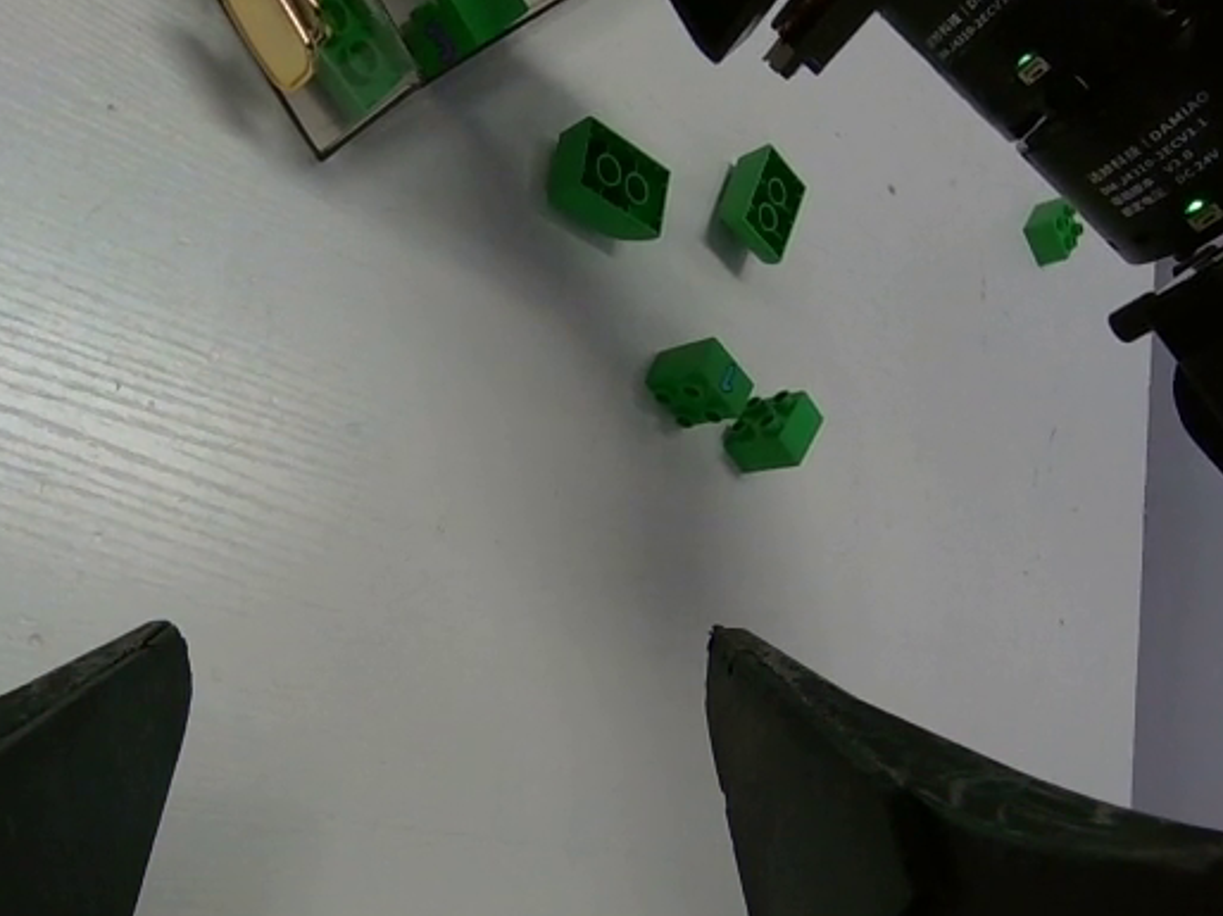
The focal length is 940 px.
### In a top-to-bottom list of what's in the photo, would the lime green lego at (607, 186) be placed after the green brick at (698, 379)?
No.

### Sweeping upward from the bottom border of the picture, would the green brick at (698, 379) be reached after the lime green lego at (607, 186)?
No.

